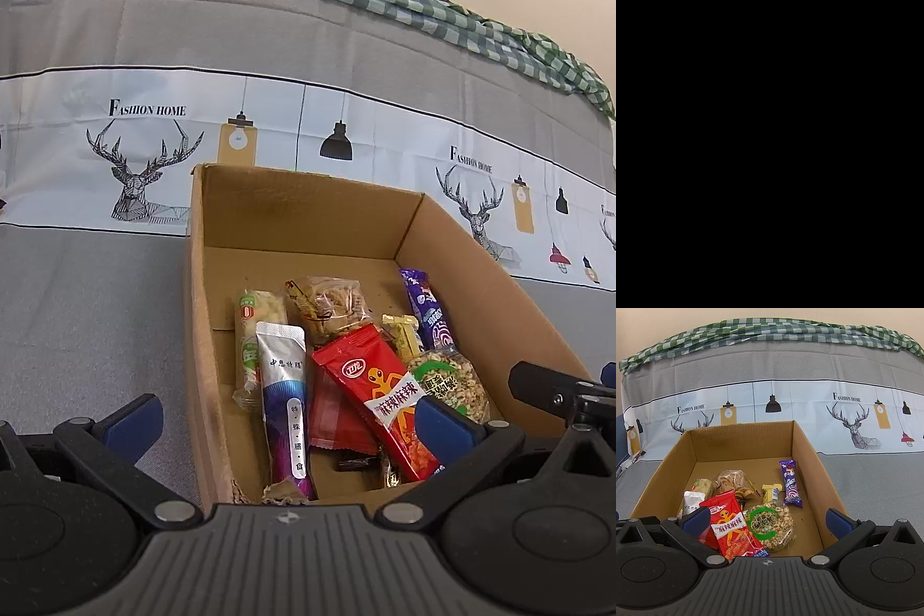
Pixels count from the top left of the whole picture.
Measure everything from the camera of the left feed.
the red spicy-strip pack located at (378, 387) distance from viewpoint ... 27 centimeters
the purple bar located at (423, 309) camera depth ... 40 centimeters
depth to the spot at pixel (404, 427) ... 26 centimeters
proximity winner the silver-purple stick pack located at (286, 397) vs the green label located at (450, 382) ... The silver-purple stick pack
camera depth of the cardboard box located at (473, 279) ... 38 centimeters
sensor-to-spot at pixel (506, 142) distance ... 72 centimeters
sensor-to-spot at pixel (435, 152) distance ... 67 centimeters
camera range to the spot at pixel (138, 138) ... 51 centimeters
